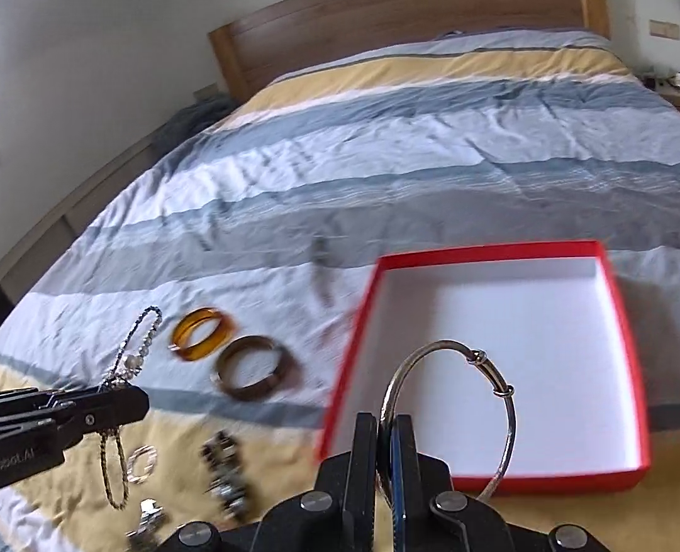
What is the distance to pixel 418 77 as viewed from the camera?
118.3 centimetres

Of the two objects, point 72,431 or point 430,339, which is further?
point 430,339

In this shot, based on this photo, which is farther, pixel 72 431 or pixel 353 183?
pixel 353 183

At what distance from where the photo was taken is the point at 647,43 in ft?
3.679

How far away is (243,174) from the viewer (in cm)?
84.8

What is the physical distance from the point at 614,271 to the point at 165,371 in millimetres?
472

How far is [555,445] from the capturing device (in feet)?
0.675

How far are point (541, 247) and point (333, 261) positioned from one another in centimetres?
23.3

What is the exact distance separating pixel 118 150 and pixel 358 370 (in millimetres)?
1977

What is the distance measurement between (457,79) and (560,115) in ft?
1.687

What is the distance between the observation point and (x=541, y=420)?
0.733 ft

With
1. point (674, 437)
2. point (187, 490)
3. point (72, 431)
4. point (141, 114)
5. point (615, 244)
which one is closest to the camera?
point (72, 431)

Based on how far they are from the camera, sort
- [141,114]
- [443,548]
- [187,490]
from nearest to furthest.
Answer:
[443,548] → [187,490] → [141,114]

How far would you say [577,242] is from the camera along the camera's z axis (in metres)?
0.287

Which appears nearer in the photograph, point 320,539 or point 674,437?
point 320,539

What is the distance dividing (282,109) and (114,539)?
54.45 inches

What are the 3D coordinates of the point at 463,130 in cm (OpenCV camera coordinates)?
(23.6, -29.5, 70.6)

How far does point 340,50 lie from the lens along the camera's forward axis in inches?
62.76

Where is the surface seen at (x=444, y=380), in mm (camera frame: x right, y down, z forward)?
(79, 79, 279)

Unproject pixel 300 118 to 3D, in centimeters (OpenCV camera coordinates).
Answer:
(-13.3, -50.0, 115.7)

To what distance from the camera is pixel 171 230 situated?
739mm

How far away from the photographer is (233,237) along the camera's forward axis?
1.960 feet

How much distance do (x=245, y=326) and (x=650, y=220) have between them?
0.475 m
